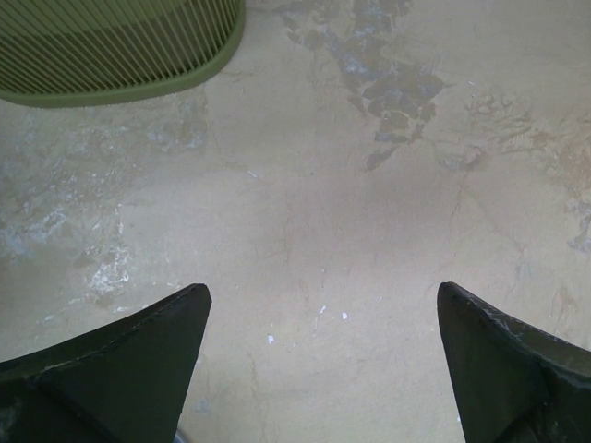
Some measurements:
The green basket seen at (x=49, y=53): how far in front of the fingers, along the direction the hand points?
The approach-axis offset between the TCP and the green basket is 167 mm.

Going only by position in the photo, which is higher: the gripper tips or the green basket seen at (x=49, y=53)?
The green basket seen at (x=49, y=53) is higher in the photo.

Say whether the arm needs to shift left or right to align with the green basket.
The lateral correction needed for the green basket is to the left.

